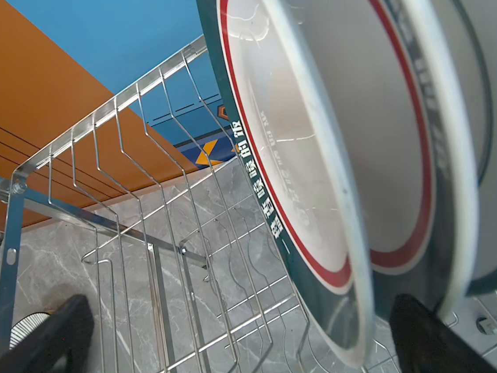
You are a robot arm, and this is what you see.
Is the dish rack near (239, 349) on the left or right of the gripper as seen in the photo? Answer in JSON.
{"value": "left"}

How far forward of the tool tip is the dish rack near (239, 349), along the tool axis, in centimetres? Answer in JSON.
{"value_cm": 19.9}

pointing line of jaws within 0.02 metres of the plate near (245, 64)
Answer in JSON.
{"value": false}

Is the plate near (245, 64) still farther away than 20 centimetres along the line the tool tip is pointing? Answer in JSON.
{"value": false}

